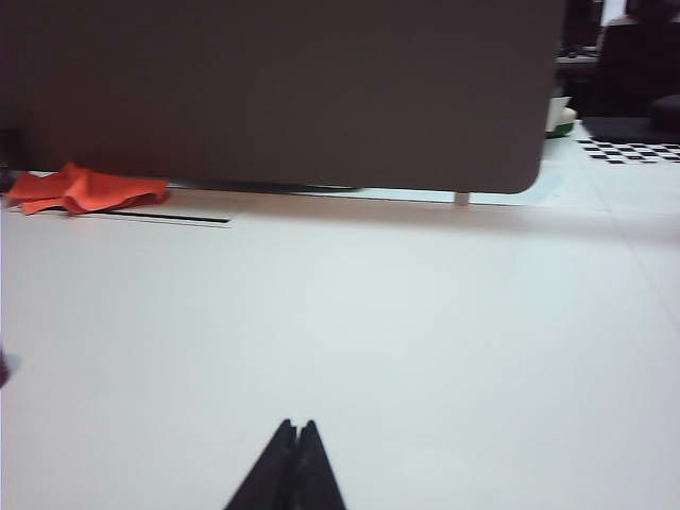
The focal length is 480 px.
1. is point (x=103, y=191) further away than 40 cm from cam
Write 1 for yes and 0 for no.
1
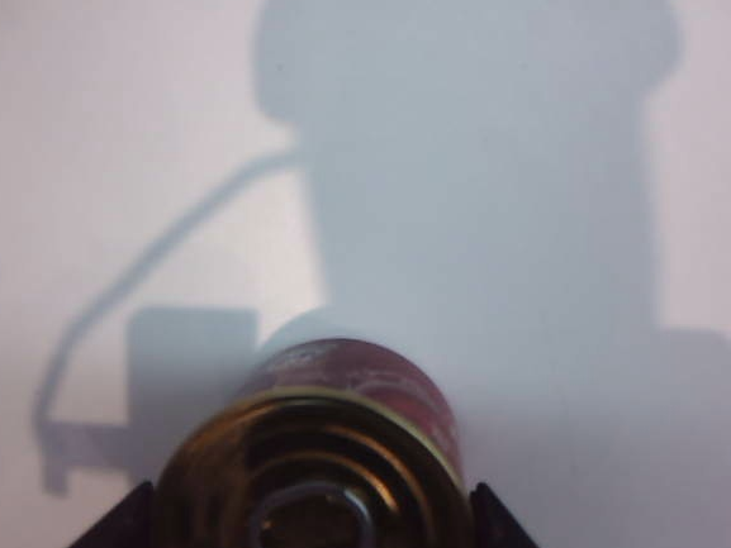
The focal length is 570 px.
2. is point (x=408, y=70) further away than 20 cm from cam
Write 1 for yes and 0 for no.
0
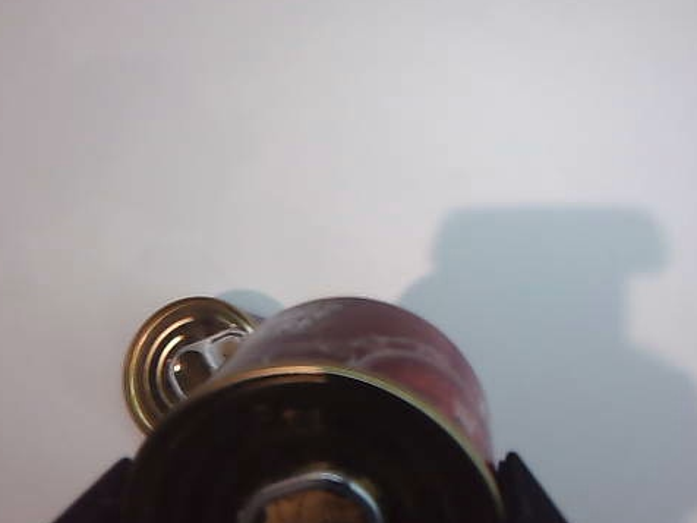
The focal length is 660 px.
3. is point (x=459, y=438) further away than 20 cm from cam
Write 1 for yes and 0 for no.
0
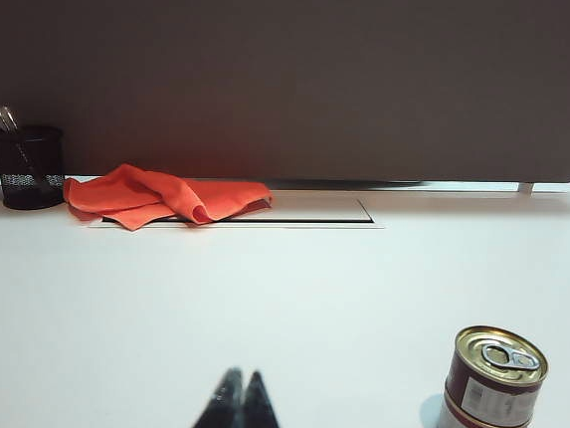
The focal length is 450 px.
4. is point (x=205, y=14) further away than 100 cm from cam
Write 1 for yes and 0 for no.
0
